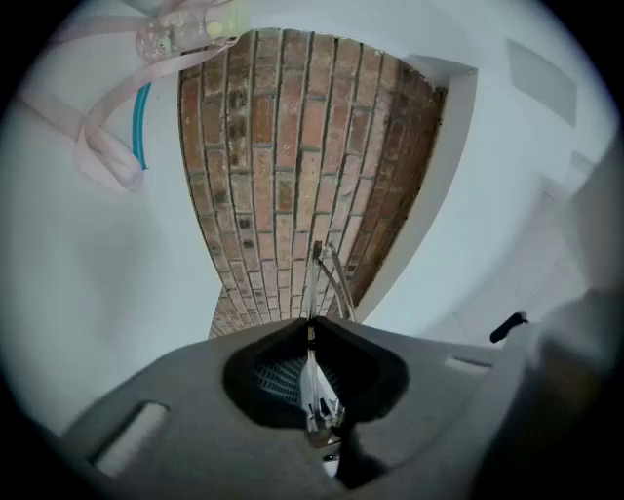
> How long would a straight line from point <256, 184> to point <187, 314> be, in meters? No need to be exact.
roughly 0.43 meters
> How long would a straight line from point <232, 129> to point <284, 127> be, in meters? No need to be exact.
roughly 0.12 meters
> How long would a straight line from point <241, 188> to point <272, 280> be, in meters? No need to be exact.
roughly 0.40 meters
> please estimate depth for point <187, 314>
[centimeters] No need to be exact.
The camera is 34 centimeters from point <187, 314>.
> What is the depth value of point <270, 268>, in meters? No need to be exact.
About 0.57 meters.
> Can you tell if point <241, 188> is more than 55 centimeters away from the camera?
no
